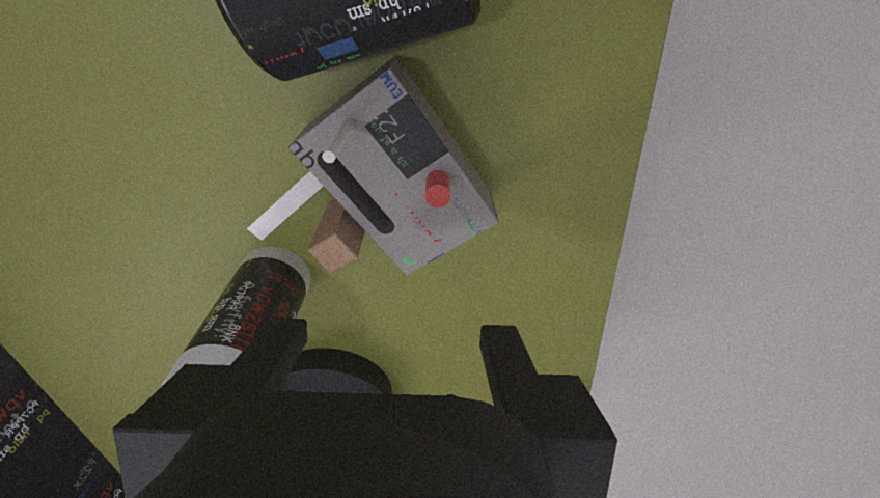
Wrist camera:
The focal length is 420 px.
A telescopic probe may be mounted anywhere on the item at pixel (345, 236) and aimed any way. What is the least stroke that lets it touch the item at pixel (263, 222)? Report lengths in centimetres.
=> 1.2
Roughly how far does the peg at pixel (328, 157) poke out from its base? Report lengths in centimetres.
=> 5.2
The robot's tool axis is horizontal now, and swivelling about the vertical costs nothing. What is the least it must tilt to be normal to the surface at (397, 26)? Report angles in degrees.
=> 45
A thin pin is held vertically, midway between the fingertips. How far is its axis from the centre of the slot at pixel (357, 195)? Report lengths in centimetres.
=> 3.2
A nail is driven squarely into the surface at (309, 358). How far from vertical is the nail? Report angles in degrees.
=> 85
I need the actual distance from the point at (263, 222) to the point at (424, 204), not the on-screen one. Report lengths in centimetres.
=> 13.4
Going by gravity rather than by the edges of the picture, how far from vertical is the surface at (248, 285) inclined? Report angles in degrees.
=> 0
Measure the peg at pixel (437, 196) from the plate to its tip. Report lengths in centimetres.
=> 2.1
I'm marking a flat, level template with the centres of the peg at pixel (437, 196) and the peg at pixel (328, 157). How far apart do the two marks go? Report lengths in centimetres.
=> 6.1
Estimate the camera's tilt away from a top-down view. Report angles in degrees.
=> 34
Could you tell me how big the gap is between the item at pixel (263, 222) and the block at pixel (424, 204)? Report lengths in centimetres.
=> 1.4
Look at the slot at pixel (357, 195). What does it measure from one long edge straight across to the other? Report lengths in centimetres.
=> 1.2
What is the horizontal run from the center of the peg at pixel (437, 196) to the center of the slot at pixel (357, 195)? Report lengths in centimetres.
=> 5.0
